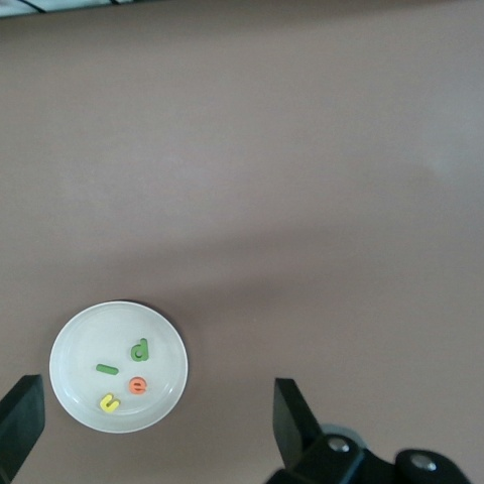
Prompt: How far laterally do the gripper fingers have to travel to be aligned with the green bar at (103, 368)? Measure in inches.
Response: Around 4 in left.

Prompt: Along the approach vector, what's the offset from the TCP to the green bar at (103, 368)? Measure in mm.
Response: Something like 398 mm.

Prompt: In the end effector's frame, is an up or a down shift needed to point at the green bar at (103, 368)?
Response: Go down.

